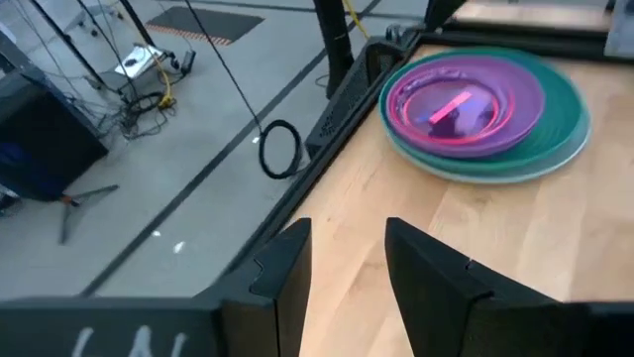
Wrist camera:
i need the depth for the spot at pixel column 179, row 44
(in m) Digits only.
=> 3.146
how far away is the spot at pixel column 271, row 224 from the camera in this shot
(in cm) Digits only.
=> 40.6
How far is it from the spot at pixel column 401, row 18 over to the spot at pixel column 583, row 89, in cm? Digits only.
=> 243.6
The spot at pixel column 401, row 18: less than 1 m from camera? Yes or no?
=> No.
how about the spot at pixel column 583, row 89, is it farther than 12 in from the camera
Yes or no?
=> Yes.
